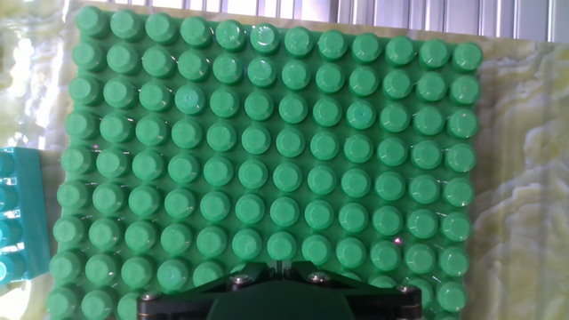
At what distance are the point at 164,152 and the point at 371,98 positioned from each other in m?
0.20

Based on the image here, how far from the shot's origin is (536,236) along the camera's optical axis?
1.432 ft

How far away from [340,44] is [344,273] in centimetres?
21.2

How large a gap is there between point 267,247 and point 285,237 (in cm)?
1.9

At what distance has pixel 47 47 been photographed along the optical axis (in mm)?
426

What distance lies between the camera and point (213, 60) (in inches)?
14.97

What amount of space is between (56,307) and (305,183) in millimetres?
246

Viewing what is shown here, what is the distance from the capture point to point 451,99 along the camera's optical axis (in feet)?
1.26

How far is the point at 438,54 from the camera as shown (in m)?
0.37

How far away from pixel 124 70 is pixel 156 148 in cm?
7.6

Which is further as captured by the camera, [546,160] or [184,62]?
[546,160]

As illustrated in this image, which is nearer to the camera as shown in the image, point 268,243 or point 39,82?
point 268,243

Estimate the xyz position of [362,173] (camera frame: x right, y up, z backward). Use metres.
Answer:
(0.069, -0.016, -0.369)

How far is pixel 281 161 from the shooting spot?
0.38 metres

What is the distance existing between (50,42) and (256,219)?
0.29 m

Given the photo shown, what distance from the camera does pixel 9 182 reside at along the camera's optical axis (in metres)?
0.38

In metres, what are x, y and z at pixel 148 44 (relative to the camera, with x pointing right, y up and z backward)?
(-0.130, 0.105, -0.378)

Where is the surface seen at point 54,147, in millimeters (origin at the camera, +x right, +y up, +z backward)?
(-244, 10, -423)

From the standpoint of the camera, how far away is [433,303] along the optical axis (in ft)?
1.23

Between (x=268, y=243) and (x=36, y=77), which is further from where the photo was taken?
(x=36, y=77)

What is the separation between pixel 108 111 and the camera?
375 mm
